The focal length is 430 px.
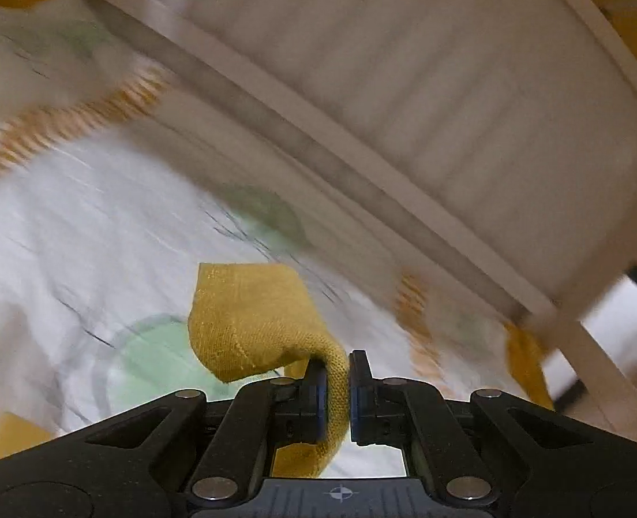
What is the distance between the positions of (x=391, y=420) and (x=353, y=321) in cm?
68.8

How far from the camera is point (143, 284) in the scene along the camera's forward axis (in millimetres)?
508

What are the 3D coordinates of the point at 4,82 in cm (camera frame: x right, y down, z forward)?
(-49.3, -27.3, 49.4)

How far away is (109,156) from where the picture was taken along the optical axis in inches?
26.15

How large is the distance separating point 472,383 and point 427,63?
0.798 m

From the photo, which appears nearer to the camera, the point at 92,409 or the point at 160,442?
the point at 160,442

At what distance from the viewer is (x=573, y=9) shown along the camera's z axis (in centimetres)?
89.7

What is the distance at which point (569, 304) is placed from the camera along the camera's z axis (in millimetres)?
1242

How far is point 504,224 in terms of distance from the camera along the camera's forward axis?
120.5 cm

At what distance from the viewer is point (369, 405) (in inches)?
3.95

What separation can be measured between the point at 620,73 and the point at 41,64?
1.494m

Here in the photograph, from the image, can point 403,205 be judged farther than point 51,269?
Yes

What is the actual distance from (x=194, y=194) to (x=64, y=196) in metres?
0.297

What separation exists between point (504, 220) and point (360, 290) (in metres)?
0.577

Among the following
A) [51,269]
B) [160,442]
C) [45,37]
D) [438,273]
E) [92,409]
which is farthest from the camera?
[438,273]

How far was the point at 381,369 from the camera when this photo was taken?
2.299 feet

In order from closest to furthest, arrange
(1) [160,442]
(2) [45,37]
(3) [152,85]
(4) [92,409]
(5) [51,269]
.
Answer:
(1) [160,442] < (4) [92,409] < (5) [51,269] < (2) [45,37] < (3) [152,85]

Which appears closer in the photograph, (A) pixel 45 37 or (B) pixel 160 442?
(B) pixel 160 442

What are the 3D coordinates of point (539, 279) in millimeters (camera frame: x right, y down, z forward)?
(728, 67, 1284)

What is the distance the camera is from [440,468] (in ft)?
0.210

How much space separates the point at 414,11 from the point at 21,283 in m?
1.044

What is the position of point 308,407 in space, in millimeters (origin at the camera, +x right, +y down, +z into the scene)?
(-3, 36, 100)

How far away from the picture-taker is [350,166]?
1.096m
